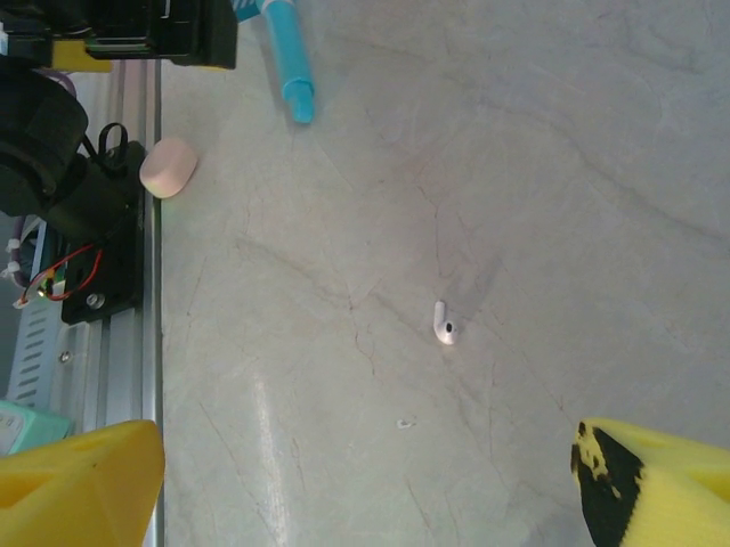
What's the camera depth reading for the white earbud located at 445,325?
Roughly 28.5 cm from the viewpoint.

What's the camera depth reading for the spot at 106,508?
Roughly 7.5 cm from the viewpoint.

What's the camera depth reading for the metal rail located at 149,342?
Roughly 34.9 cm from the viewpoint.

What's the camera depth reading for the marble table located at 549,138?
Roughly 35.4 cm from the viewpoint.

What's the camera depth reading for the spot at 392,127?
Roughly 40.0 cm from the viewpoint.

